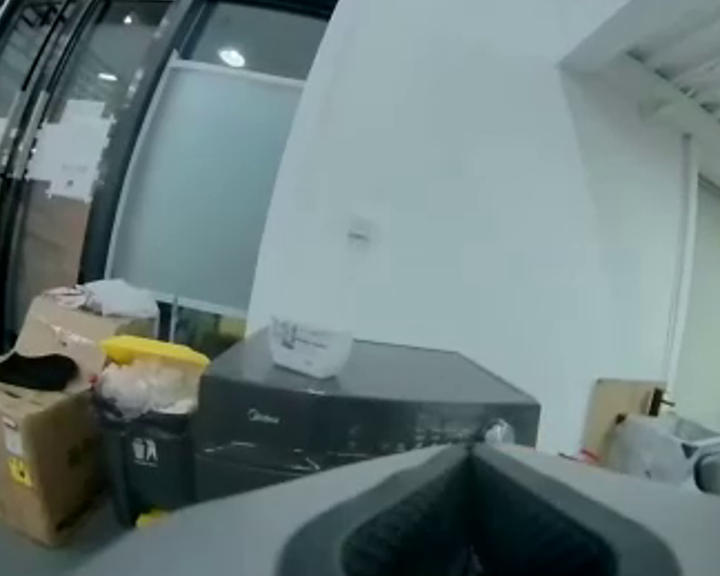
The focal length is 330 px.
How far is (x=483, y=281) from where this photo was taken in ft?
4.560

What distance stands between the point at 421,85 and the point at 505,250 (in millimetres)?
844

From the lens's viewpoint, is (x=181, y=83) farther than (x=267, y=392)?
Yes

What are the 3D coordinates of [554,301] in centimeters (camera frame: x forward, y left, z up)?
(141.3, -91.9, -6.8)

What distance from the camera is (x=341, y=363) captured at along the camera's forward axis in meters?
0.594

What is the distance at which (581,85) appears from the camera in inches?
54.49

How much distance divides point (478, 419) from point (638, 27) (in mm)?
1797

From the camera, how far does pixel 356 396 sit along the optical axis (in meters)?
0.508

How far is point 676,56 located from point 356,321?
233.2 centimetres

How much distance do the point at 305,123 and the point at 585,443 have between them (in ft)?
6.873

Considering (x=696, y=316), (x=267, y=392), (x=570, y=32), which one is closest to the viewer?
(x=267, y=392)

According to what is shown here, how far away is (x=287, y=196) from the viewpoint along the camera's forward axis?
4.400ft

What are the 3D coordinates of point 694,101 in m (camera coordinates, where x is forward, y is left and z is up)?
(1.311, -2.113, 1.305)

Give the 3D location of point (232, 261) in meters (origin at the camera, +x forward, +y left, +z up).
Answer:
(1.692, 0.631, 0.128)

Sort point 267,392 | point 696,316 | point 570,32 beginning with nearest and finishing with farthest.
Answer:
point 267,392 < point 570,32 < point 696,316

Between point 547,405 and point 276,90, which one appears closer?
point 547,405

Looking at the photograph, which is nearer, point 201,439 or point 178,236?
point 201,439

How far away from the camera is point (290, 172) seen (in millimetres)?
1338

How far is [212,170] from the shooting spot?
1679 mm

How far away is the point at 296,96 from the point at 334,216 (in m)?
0.816

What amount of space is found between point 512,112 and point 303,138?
970mm

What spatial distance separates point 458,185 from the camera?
4.503 feet

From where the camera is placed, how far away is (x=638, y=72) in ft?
4.301
